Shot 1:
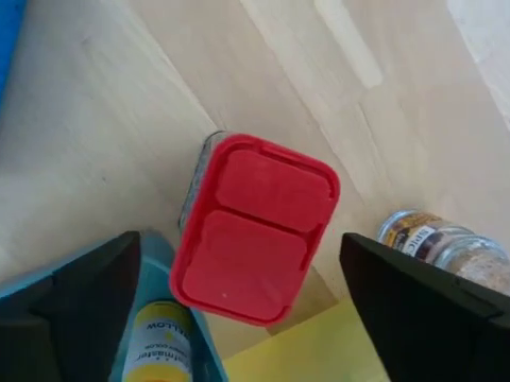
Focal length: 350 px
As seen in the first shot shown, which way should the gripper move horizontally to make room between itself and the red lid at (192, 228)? Right
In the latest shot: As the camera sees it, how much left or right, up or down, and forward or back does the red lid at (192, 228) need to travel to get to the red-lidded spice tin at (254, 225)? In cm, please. 2.1 centimetres to the right / 0.1 centimetres up / 0.1 centimetres back
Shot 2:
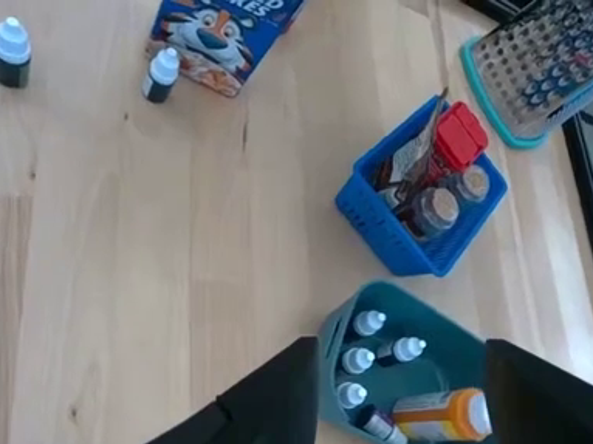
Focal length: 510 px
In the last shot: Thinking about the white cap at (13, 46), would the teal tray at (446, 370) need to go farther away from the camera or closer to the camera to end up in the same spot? Closer
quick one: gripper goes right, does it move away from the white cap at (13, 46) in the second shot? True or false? True
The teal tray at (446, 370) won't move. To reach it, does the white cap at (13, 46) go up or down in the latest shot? Down
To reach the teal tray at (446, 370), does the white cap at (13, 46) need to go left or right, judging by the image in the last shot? Right
